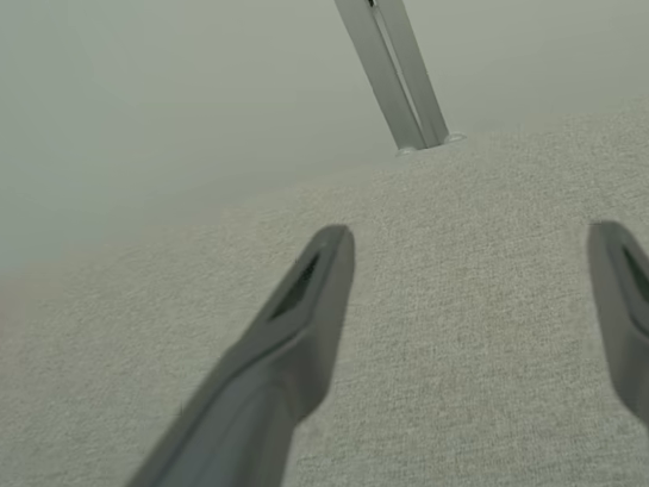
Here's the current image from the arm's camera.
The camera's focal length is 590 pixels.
Query: How far is the surface at column 282, row 233 away from the surface at column 256, row 105? (in centimeters) A rough figure will do. Use a full sentence.
Result: Measured in 3D, the distance from the surface at column 282, row 233 to the surface at column 256, row 105 is 42 centimetres.
Query: How far is the surface at column 522, row 162 away from the surface at column 573, row 250? (in centimeters) A rough figure will do. Use a full sentence.
Result: Measured in 3D, the distance from the surface at column 522, row 162 to the surface at column 573, row 250 is 11 centimetres.
Query: How far is the surface at column 418, row 11 away from the surface at column 168, row 27? (in centimeters) A rough figure will do. Use a full sentence.
Result: Measured in 3D, the distance from the surface at column 418, row 11 to the surface at column 168, row 27 is 32 centimetres.
Query: Please tell me whether the surface at column 418, row 11 or the surface at column 282, row 233 is farther from the camera. Use a full sentence.
Result: Ranking the surface at column 418, row 11 and the surface at column 282, row 233 by depth, the farther comes out as the surface at column 418, row 11.
Query: Give me the range from the camera to the surface at column 420, row 210. (in centimeters) A rough figure will do. Use a full sentence.
Result: From the lens, the surface at column 420, row 210 is about 39 centimetres away.
Query: What distance separates the surface at column 573, row 250 from the camera? (in centimeters) A rough figure will do. Use a full sentence.
Result: The surface at column 573, row 250 appears at a camera distance of 29 centimetres.
Query: At what distance from the camera does the surface at column 256, row 105 appear? (in centimeters) A rough figure will do. Use a full sentence.
Result: By my estimate, the surface at column 256, row 105 is 81 centimetres from the camera.
Query: Tell me the distance between the camera and the surface at column 168, row 27. (in centimeters) A rough figure will do. Use a full sentence.
Result: Relative to the camera, the surface at column 168, row 27 sits at a depth of 78 centimetres.
